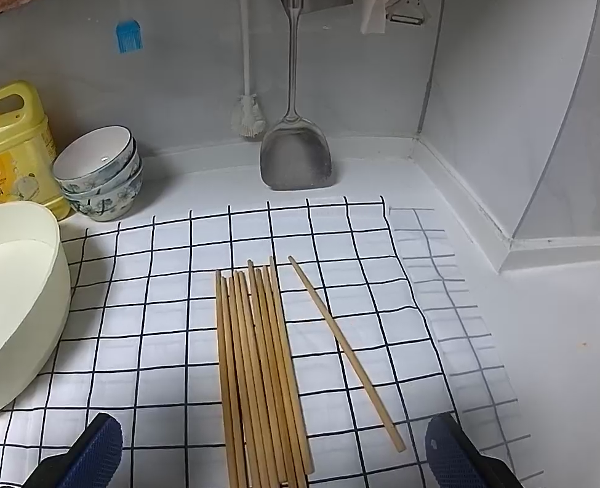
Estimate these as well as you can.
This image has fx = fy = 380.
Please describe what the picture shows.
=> The picture shows a group of wooden chopsticks on a white cloth with a black grid pattern, with stacked bowls, a yellow jug, a cream basin and a metal spatula around them.
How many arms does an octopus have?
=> Eight arms.
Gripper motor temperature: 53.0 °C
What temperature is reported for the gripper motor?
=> 53.0 °C
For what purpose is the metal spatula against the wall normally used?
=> It is normally used for stirring and turning food during cooking.
The chopsticks at (263,382) are how far from the camera? In mm, please. Digits only.
=> 310
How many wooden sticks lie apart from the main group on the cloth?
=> One stick.
What's the camera's distance to the detergent jug at (11,148)? In mm, please. Digits only.
=> 371
Okay, point (228,16) versus point (2,466): which one's closer to the camera?
=> point (2,466)
